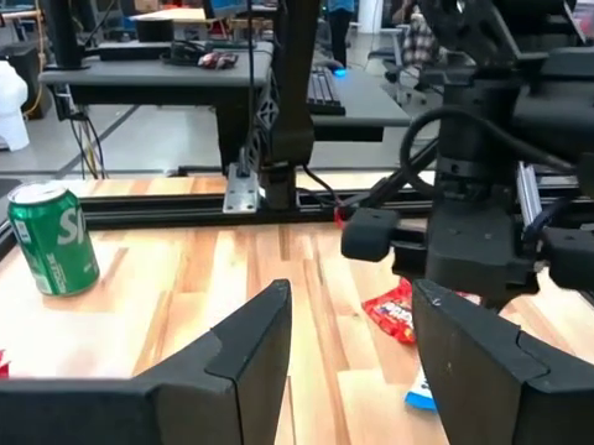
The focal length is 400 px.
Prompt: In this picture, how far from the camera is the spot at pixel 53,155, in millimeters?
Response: 3147 millimeters.

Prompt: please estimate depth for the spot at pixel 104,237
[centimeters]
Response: 57.8 centimeters.

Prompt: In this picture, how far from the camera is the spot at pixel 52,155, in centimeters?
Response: 314.6 centimeters.

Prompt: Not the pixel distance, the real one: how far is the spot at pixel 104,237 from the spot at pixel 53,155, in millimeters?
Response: 3067 millimeters.

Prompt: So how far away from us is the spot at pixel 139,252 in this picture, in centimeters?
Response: 54.8 centimeters.

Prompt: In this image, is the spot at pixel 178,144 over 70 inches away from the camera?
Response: Yes.

